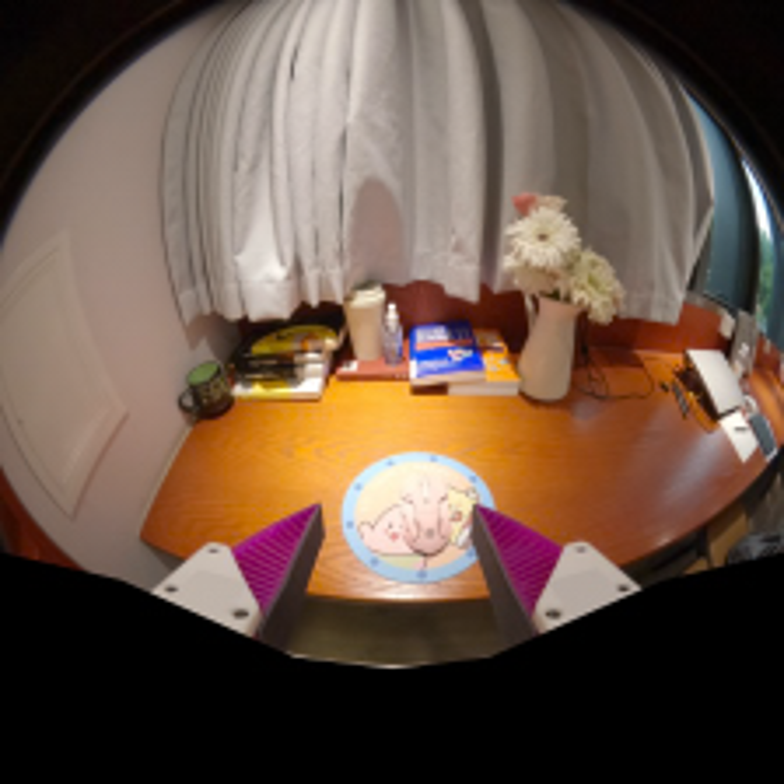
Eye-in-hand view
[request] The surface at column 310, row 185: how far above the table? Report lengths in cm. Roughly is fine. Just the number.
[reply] 41
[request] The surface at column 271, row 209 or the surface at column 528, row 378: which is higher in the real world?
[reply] surface at column 271, row 209
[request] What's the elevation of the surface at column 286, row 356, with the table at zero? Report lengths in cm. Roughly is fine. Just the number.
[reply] 7
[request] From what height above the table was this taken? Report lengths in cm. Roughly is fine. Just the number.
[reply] 40
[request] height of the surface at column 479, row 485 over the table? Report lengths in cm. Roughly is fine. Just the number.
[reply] 0
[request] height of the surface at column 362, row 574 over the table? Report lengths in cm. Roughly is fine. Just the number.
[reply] 0
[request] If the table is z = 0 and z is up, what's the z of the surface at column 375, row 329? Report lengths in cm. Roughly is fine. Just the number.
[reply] 10
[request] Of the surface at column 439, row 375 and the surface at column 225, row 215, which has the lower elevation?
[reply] surface at column 439, row 375
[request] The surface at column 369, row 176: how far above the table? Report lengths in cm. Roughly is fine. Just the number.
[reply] 41
